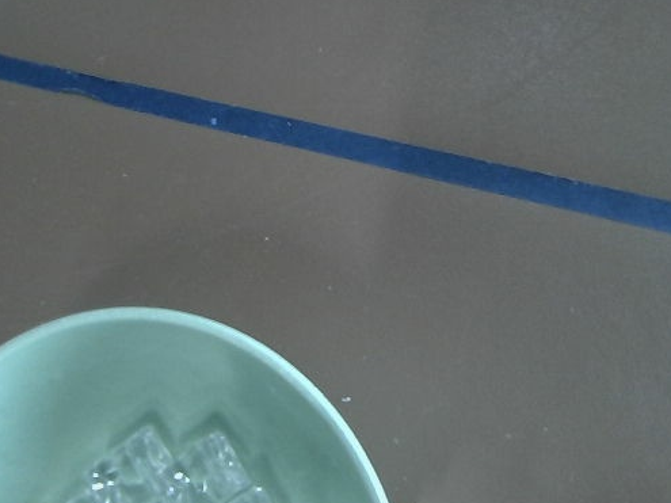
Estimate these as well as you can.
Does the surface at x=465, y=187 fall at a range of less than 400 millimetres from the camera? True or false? True.
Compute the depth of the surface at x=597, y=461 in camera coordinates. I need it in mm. 192 millimetres.
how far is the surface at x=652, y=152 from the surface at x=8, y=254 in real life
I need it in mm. 230 millimetres.
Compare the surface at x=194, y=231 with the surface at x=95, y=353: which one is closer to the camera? The surface at x=95, y=353.
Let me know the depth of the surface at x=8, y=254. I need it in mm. 236 millimetres.
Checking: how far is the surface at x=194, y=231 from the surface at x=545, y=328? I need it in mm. 124 millimetres.
